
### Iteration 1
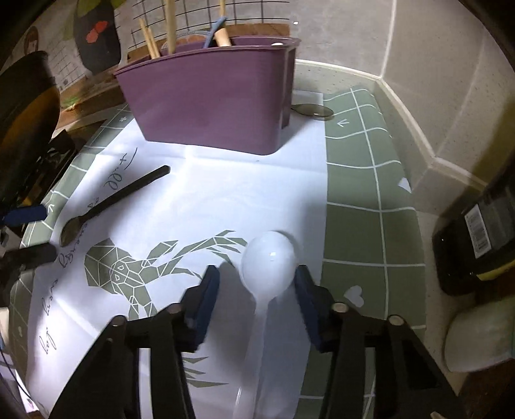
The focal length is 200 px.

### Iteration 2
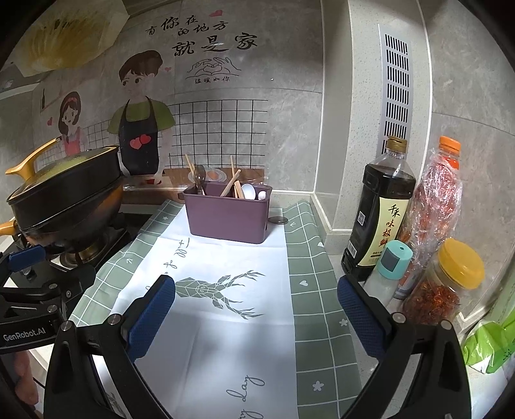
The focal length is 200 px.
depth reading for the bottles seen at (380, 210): 26 cm
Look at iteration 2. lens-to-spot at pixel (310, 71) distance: 40 cm
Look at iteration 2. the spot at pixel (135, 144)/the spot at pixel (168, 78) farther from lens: The spot at pixel (135, 144)
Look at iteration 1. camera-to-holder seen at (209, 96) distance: 14 cm
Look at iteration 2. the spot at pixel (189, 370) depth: 19 cm
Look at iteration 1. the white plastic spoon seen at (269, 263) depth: 13 cm
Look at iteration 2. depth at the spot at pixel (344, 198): 36 cm
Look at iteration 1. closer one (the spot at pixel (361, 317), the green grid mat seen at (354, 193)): The spot at pixel (361, 317)
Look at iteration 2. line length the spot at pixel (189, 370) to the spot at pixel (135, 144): 62 cm
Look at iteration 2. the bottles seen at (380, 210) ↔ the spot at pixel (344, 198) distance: 11 cm
